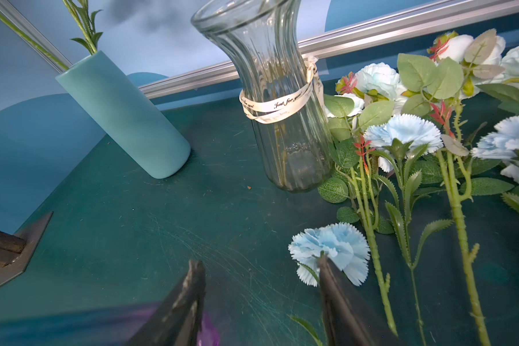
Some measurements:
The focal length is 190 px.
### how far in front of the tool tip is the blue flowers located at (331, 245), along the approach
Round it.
0.07 m

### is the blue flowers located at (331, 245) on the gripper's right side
yep

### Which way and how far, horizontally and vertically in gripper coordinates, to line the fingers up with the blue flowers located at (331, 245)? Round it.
0.07 m to the right; 0.05 m down

